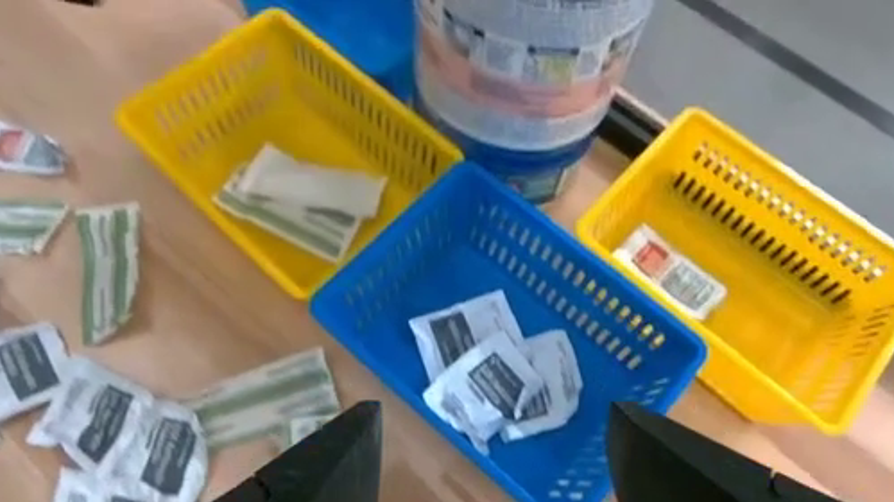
From the image, the width of the strip at 104,223 is estimated at 31 mm.
